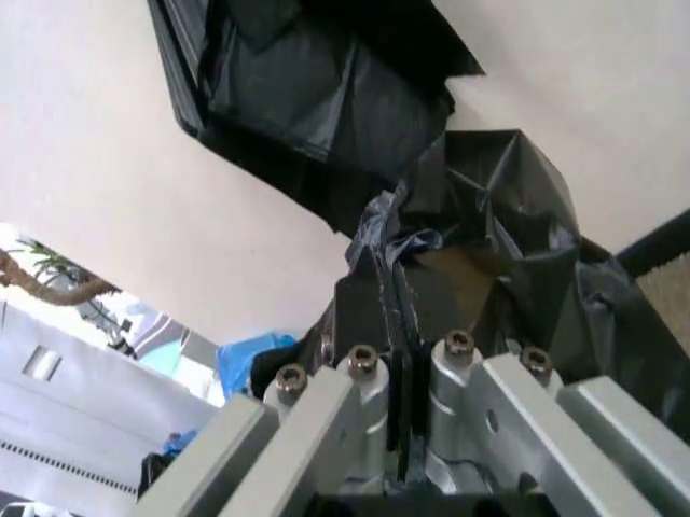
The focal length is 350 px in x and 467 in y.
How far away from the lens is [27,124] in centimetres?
51.8

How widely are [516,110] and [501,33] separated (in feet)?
0.25

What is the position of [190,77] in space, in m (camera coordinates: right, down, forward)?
(-0.152, -0.139, 0.349)

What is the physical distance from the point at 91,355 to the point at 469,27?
1.31 metres

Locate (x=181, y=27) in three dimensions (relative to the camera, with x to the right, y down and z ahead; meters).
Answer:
(-0.150, -0.164, 0.323)

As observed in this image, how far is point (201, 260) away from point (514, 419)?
0.66 metres

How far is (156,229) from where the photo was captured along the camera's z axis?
62.0 cm

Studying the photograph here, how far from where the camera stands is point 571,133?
43.6 centimetres

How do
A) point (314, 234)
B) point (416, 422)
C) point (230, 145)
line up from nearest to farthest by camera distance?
point (416, 422) < point (230, 145) < point (314, 234)

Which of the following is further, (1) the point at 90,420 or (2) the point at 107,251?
(1) the point at 90,420

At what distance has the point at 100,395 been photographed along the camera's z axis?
1.11 meters

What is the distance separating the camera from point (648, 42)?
370 millimetres

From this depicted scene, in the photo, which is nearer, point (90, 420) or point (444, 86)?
point (444, 86)

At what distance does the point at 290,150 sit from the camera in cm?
41.7

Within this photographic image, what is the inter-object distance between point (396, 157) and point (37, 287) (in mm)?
1139

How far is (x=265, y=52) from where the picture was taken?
0.34 metres

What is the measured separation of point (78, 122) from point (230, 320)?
15.05 inches

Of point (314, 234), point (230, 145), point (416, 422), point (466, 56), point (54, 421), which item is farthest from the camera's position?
point (54, 421)

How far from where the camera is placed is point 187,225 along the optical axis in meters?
0.61

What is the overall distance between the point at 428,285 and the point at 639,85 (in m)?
0.44

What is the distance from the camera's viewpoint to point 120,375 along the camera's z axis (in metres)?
1.17

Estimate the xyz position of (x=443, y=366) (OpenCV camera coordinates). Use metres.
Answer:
(0.026, 0.021, 0.091)

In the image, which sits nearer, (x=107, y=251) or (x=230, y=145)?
(x=230, y=145)
